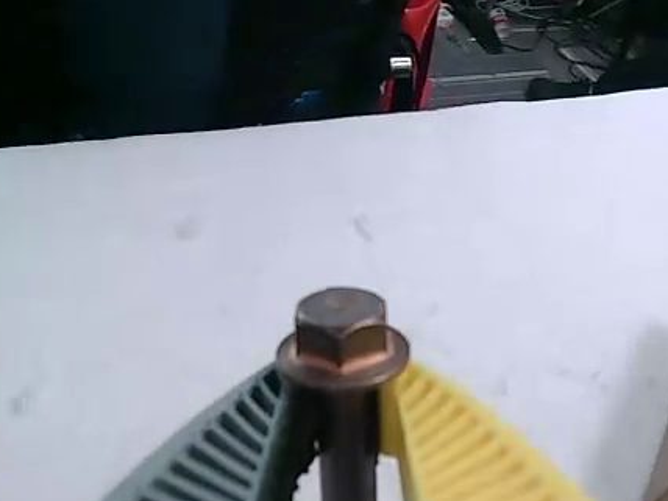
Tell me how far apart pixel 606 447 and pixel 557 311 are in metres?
0.096

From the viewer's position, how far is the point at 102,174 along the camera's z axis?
1.697 ft

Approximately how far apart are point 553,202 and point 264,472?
0.476 meters

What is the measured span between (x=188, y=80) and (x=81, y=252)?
21.9 cm

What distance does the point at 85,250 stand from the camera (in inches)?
18.13

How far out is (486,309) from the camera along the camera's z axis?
0.447 metres

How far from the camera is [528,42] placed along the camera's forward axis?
2.218 metres

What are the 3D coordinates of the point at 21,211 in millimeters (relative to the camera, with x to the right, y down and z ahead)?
(-207, -26, 483)

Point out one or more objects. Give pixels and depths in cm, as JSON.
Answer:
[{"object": "copper-coloured bolt", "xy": [342, 337], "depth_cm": 10.8}]

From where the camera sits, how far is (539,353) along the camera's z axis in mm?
427

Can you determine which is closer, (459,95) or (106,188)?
(106,188)

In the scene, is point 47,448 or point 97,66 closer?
point 47,448

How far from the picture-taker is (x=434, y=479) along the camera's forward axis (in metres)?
0.090

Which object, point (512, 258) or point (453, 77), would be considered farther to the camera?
point (453, 77)

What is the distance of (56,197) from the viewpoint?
1.625ft

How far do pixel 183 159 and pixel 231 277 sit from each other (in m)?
0.128

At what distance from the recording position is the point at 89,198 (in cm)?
49.5

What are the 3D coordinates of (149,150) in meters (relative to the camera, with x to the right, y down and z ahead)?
(-0.139, -0.076, 0.541)
